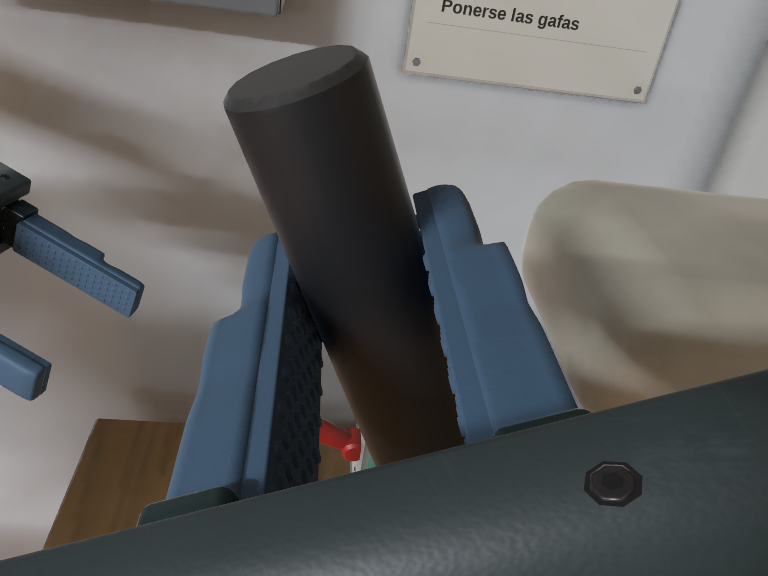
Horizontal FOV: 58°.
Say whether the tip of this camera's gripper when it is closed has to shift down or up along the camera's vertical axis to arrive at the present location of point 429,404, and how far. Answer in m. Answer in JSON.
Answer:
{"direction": "down", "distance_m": 0.033}

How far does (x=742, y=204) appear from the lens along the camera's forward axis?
0.23 meters

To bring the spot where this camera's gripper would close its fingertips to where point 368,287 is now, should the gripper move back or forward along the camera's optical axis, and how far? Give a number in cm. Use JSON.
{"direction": "back", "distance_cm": 2.8}

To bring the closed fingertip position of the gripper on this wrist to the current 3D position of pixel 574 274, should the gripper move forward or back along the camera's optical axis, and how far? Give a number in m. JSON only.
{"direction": "forward", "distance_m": 0.049}

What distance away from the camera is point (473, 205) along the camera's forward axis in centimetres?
72.1

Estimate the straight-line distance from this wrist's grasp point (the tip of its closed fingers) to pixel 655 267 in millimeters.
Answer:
84

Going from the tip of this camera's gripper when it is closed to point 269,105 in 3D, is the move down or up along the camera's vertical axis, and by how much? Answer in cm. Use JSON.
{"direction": "up", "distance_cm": 1.9}

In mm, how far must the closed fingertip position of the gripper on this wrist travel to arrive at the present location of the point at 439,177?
562

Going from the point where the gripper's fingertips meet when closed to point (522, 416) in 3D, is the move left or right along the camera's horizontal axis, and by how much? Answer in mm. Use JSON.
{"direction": "right", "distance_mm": 21}

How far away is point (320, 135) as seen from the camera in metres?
0.11

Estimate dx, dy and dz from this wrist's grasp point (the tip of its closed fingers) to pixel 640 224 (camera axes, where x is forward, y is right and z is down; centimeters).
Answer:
(5.4, 8.1, -1.0)

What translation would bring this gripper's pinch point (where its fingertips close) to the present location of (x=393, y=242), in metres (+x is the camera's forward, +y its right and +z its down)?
(-0.030, 0.006, 0.001)

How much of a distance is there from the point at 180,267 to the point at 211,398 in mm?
662

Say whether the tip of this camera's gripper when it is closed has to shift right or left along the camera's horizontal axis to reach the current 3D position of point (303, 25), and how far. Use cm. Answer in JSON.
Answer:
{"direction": "left", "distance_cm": 6.8}

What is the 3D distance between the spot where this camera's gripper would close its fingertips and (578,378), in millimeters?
78

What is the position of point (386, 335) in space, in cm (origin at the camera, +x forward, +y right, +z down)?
(13.0, 0.0, 0.9)

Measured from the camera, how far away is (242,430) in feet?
0.32

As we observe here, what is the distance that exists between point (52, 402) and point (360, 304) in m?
0.81

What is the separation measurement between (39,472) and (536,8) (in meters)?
0.80

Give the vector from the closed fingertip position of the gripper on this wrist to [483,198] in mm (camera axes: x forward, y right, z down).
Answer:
(565, 108, -85)
